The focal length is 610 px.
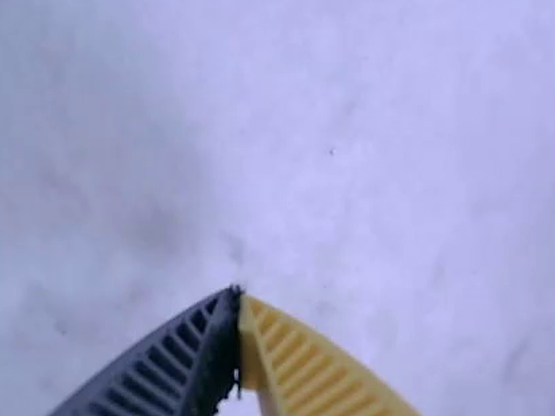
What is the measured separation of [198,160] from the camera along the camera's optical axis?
0.451 ft

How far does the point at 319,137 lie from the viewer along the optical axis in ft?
0.458

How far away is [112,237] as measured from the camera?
0.137 meters

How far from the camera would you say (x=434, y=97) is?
5.57 inches

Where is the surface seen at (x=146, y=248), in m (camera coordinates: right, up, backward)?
(-0.030, -0.009, -0.138)

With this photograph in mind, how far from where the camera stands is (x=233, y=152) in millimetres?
138

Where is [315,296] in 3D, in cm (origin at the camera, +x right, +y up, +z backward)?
(0.9, -2.1, -14.4)

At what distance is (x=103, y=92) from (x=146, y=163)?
0.018 metres

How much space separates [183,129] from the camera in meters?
0.136

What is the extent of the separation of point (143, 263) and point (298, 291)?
37mm

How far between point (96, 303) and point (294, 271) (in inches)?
1.81

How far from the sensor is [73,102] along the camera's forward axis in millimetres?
133

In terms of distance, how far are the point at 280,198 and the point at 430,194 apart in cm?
3.6

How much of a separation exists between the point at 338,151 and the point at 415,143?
18mm

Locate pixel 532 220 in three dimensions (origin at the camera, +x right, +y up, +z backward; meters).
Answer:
(0.062, -0.003, -0.148)

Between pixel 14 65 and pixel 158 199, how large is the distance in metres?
0.042

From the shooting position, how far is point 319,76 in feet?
0.453

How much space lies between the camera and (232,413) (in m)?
0.145
